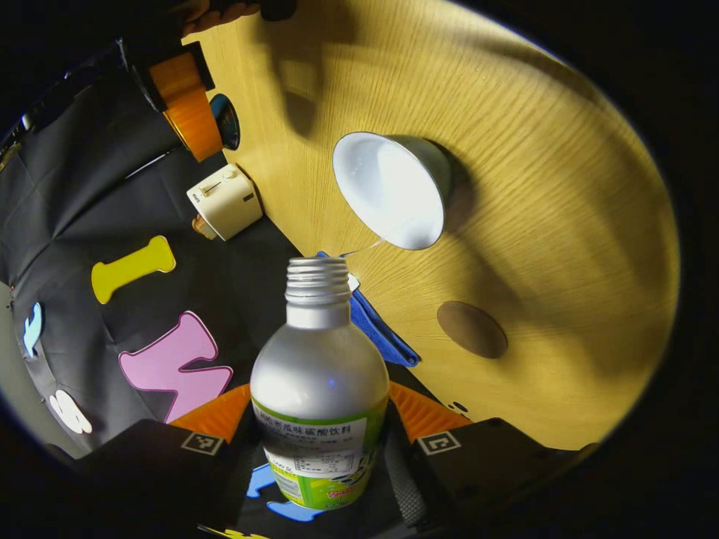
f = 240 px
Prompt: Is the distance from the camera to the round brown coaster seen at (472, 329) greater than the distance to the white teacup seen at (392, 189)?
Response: Yes.

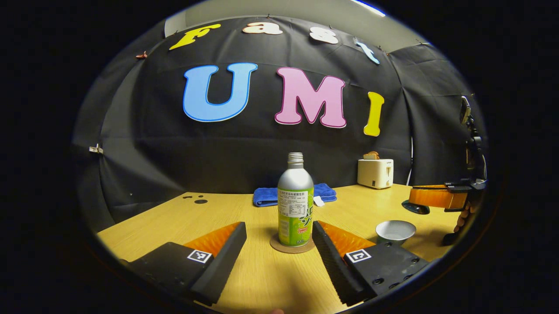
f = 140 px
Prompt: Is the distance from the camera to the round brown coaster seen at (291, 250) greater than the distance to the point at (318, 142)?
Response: No.

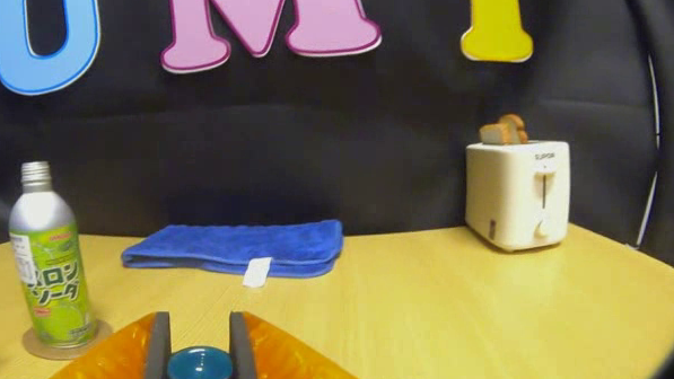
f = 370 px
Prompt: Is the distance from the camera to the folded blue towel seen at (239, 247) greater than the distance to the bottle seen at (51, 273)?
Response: Yes.

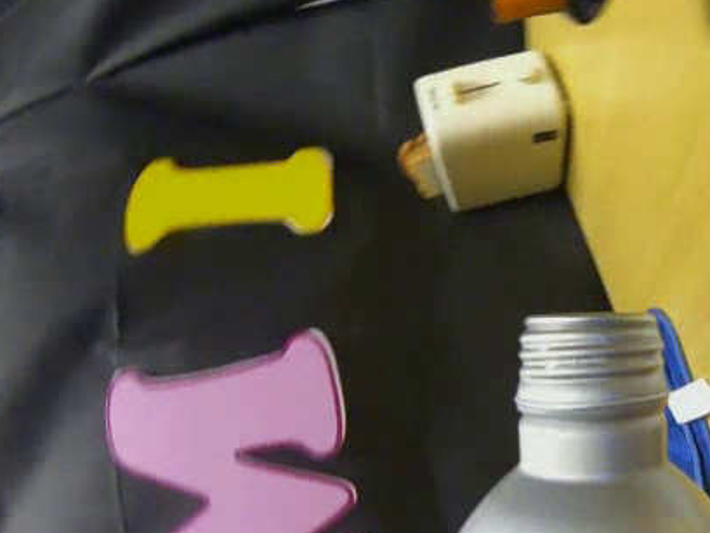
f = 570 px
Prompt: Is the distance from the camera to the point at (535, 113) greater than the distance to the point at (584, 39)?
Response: Yes.

